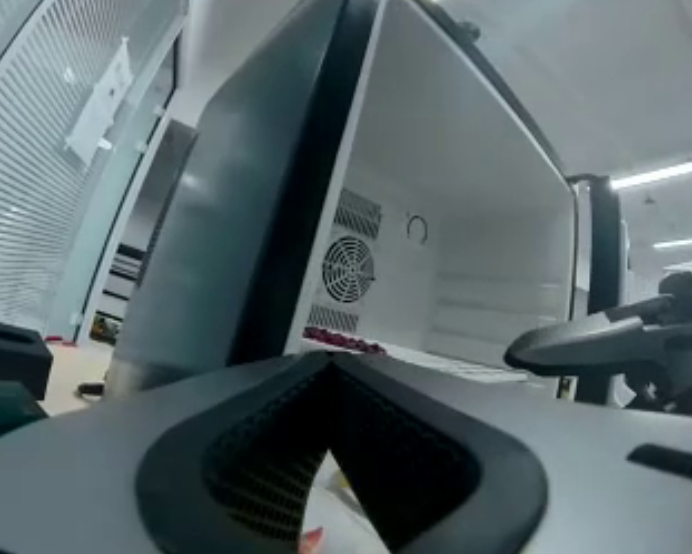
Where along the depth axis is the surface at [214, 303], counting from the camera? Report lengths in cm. The depth is 15 centimetres.
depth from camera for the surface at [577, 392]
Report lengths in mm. It's roughly 364 millimetres from the lens.
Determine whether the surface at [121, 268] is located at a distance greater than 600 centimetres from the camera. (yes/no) no
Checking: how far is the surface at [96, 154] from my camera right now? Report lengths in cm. The camera is 128 centimetres from the surface at [96, 154].
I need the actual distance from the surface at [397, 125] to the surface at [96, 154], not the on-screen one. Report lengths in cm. That's roughly 161 centimetres.
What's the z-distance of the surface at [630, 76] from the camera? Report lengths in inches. Maybe 91 inches.
